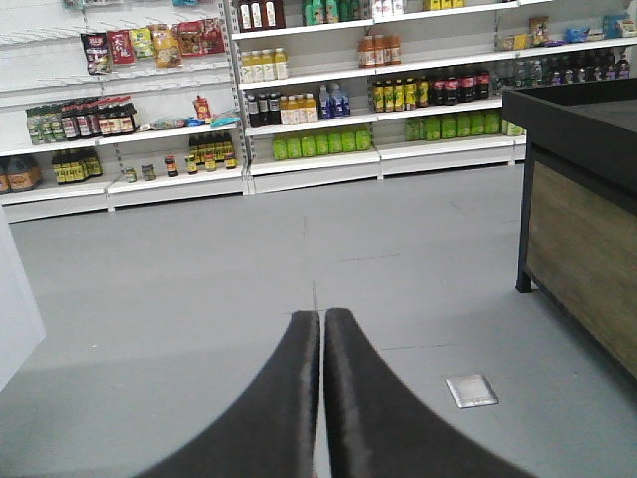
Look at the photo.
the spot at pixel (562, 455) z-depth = 46 in
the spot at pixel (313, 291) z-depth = 80 in
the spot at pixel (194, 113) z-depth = 137 in
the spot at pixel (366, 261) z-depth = 88 in
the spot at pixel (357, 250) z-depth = 92 in
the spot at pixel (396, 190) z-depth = 121 in
